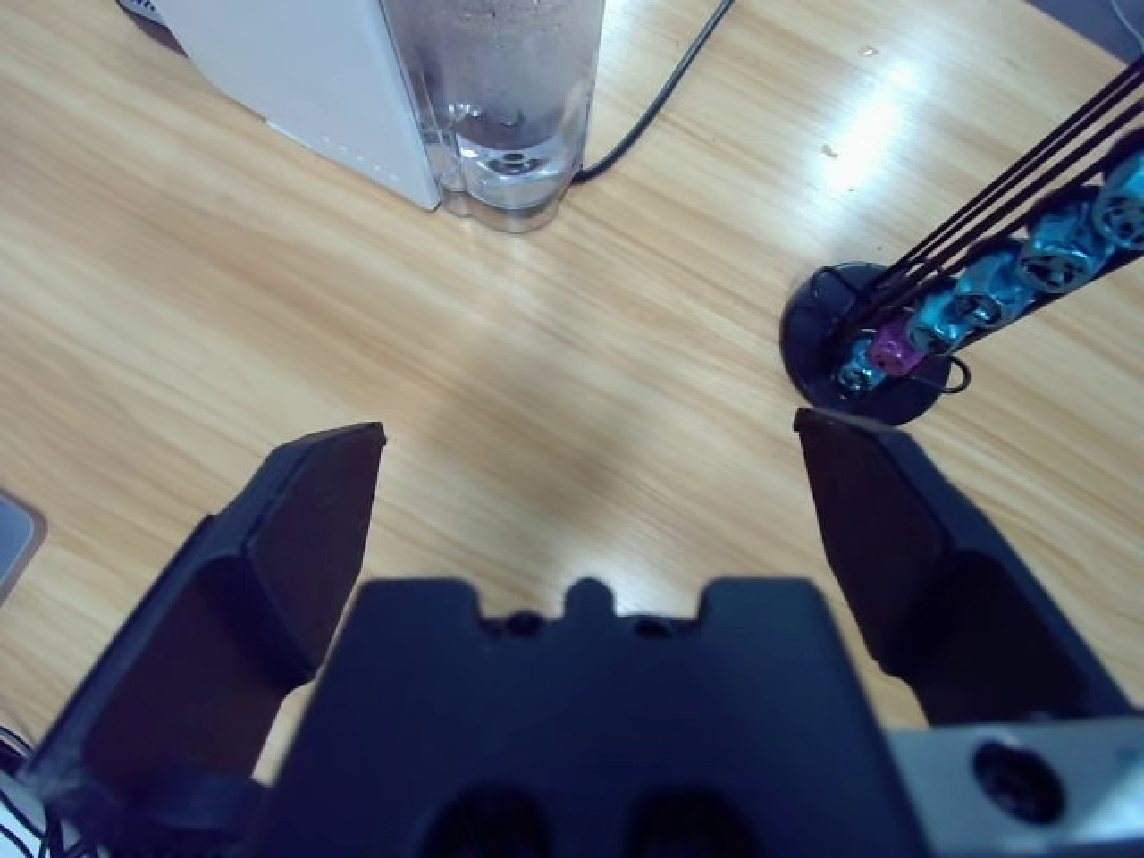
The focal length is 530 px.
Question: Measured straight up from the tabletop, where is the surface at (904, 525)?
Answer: 9.2 in.

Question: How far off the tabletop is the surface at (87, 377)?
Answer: 0.0 in.

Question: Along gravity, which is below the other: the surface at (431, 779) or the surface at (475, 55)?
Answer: The surface at (475, 55).

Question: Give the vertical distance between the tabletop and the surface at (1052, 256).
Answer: 6.2 in.

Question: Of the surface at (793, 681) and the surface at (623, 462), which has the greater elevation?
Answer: The surface at (793, 681).

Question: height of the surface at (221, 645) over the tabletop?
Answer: 9.2 in.

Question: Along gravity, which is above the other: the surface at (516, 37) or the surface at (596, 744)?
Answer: The surface at (596, 744).

